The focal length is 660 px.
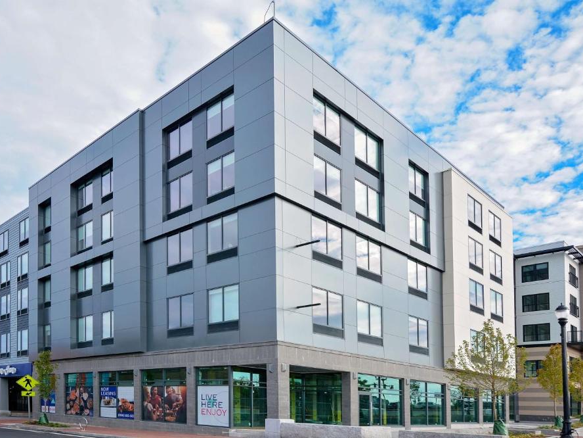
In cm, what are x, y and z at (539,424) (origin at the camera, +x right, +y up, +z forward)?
(2036, -1686, 5470)

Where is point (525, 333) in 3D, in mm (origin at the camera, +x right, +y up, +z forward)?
(22590, -10998, 64228)

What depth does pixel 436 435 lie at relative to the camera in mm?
21903

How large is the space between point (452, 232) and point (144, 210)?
66.4ft

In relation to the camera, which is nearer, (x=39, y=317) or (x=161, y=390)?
(x=161, y=390)

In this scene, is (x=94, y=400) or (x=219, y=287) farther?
(x=94, y=400)

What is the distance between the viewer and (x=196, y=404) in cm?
3169

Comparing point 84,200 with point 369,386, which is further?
point 84,200

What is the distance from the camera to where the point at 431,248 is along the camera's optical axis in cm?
4279

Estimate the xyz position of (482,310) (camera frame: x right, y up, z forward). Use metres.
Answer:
(13.67, -6.50, 47.45)

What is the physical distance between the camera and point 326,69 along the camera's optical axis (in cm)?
3419

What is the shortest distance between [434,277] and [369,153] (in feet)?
34.4

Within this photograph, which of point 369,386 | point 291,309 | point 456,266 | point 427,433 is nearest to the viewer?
point 427,433

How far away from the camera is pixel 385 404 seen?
36246 millimetres

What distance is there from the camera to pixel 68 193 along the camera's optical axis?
1784 inches

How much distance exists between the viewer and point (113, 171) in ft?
132

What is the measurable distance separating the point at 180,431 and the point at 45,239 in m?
23.1

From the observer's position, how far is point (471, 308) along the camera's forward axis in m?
45.7

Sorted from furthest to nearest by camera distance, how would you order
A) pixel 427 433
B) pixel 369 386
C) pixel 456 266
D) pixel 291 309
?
pixel 456 266, pixel 369 386, pixel 291 309, pixel 427 433

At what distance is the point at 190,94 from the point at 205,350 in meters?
13.5

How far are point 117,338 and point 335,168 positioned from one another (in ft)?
52.2

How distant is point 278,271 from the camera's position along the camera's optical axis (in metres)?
29.1

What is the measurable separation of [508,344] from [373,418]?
8.22 m
